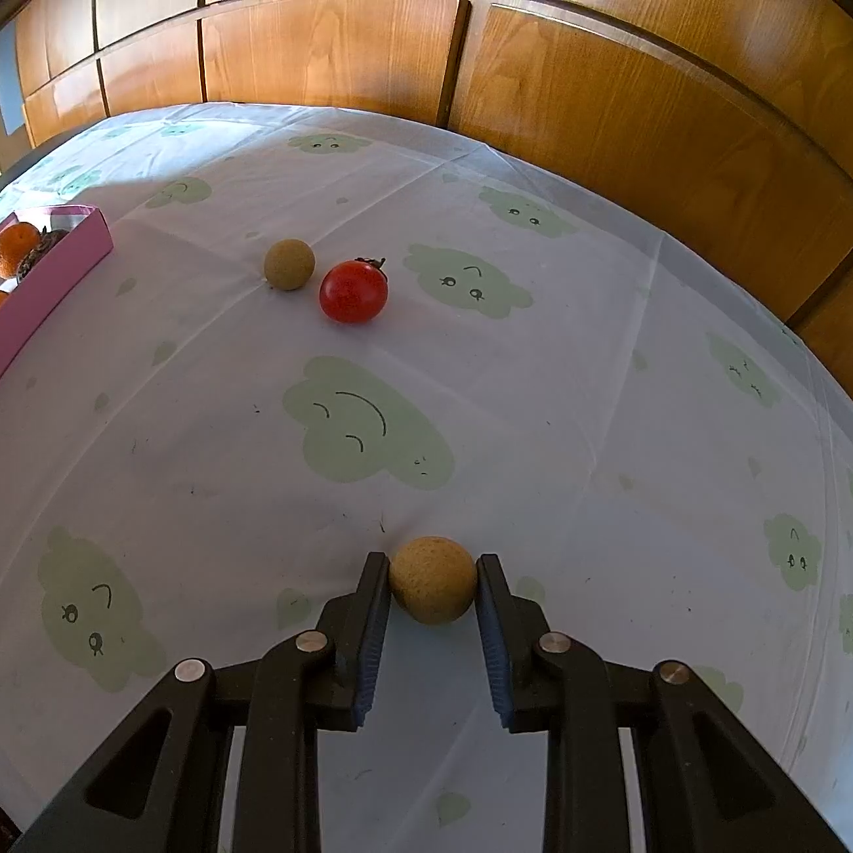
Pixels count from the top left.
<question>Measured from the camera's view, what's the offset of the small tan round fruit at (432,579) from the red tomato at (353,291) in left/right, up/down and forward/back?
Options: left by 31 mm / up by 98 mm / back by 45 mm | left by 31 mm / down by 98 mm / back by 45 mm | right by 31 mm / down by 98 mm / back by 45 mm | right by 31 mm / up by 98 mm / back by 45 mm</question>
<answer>right by 31 mm / down by 98 mm / back by 45 mm</answer>
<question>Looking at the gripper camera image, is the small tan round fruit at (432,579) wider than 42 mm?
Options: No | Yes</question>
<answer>No</answer>
